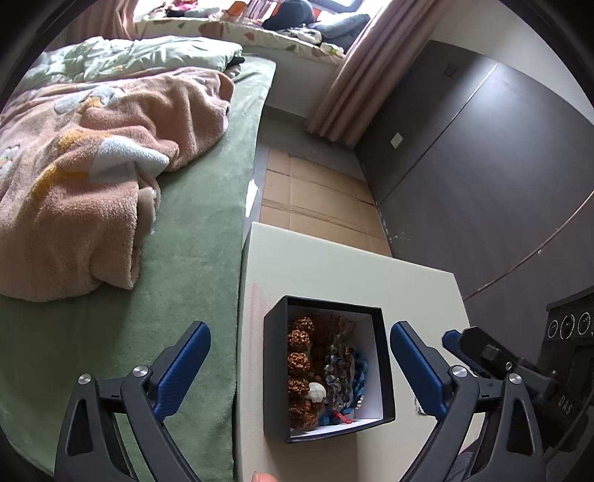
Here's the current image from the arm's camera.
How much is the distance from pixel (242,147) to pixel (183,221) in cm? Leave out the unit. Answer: 21.6
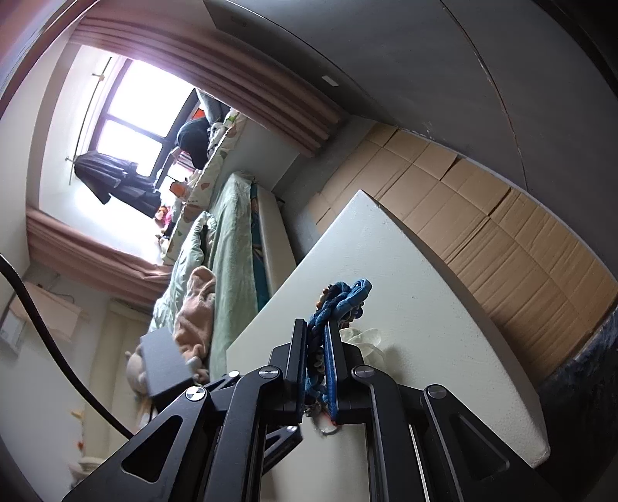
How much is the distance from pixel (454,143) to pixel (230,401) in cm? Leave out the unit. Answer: 92.0
